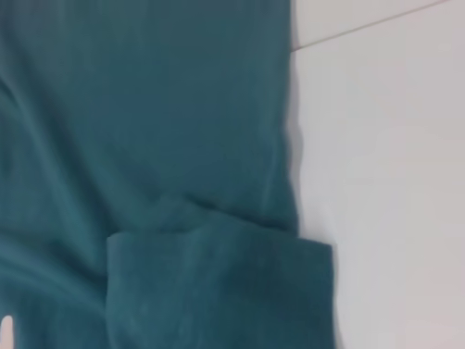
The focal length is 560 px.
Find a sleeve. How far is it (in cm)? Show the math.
Position in the image: (220, 310)
Endpoints: (107, 321), (332, 321)
Size in the image = 332 − 107 = 225 px
True size ≈ 10.3 cm
Depth = focal length × true size / size in the image = 560 × 10.3 / 225 = 25.6 cm
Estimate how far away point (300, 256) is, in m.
0.256
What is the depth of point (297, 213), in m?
0.280
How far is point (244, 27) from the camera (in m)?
0.372
